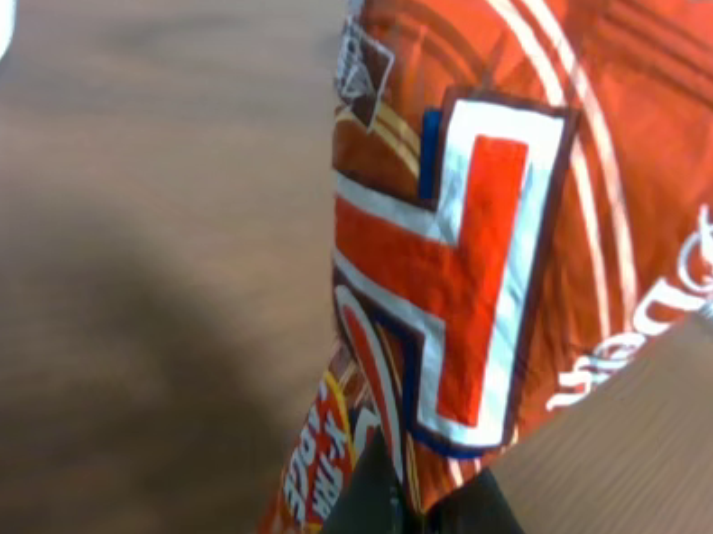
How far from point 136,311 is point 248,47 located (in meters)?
0.217

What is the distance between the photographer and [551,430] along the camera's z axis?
0.274 metres

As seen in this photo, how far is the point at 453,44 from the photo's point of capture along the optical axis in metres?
0.064

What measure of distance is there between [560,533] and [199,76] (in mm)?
284

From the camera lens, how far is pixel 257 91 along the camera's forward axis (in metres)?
0.341

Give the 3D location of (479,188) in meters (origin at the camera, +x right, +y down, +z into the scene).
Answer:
(0.014, -0.009, 0.063)

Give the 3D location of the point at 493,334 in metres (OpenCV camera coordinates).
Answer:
(0.016, 0.008, 0.065)

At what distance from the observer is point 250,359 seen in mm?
222

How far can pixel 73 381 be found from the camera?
0.188m

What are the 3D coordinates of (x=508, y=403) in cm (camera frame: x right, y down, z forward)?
(1.7, 1.6, 6.5)

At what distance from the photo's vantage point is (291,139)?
32.6 cm

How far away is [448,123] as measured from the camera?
0.064 meters

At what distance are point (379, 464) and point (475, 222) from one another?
0.118 feet

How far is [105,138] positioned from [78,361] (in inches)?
4.35

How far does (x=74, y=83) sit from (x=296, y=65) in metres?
0.148

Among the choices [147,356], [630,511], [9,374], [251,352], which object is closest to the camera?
[9,374]

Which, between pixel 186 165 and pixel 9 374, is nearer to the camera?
pixel 9 374

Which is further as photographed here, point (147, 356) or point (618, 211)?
point (147, 356)

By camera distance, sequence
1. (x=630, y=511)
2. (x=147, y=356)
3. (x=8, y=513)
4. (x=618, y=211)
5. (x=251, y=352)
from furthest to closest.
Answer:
1. (x=630, y=511)
2. (x=251, y=352)
3. (x=147, y=356)
4. (x=8, y=513)
5. (x=618, y=211)

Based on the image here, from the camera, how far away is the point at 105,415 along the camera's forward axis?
18.5cm

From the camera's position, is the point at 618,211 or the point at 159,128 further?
the point at 159,128

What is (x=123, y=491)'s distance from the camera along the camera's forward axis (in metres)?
0.174

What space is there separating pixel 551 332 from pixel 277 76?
0.332 metres
